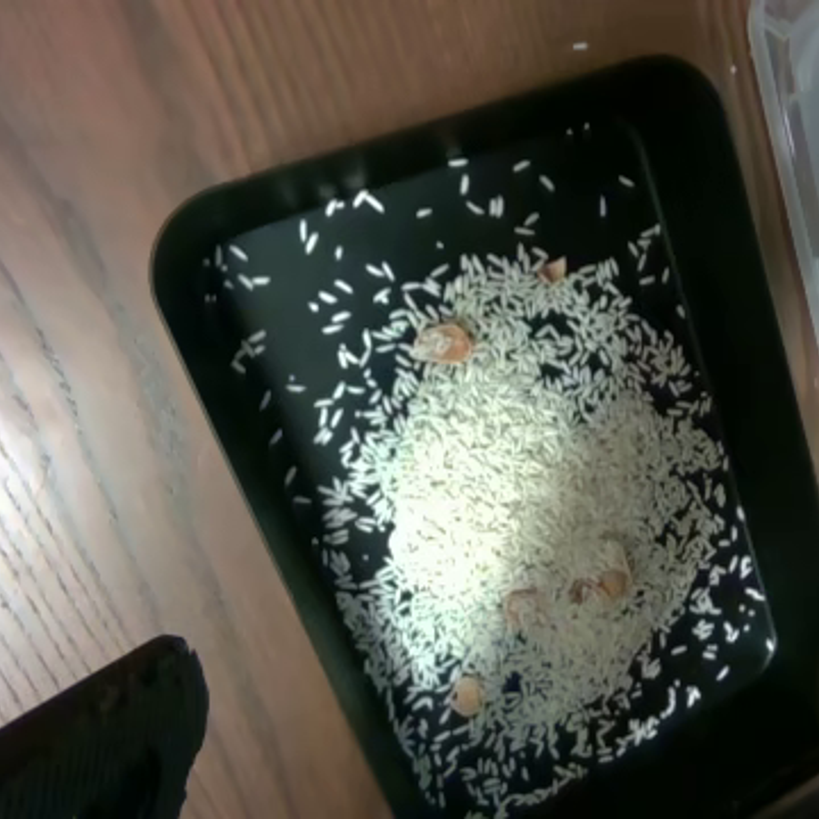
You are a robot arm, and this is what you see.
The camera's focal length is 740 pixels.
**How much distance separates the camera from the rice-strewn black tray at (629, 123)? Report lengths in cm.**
27.6

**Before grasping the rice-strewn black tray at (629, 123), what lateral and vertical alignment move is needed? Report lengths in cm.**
right by 4.6 and up by 4.7

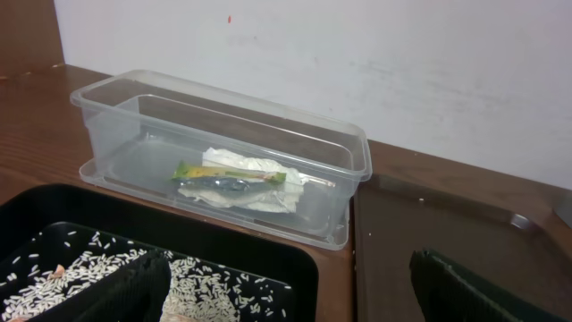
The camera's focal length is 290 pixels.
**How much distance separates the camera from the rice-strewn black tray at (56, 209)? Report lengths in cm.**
27.9

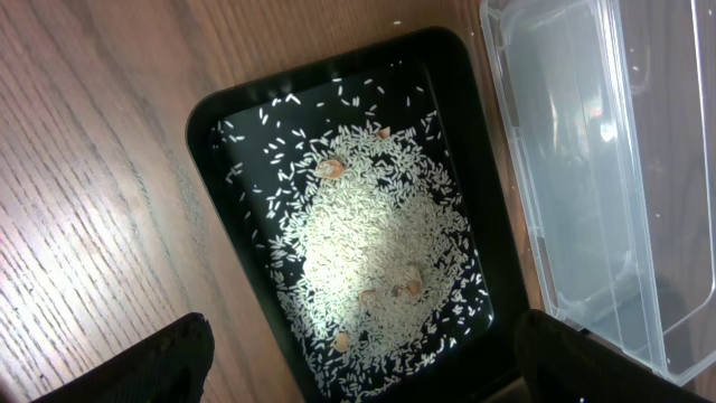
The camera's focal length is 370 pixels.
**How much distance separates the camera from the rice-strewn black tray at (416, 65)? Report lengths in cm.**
27.7

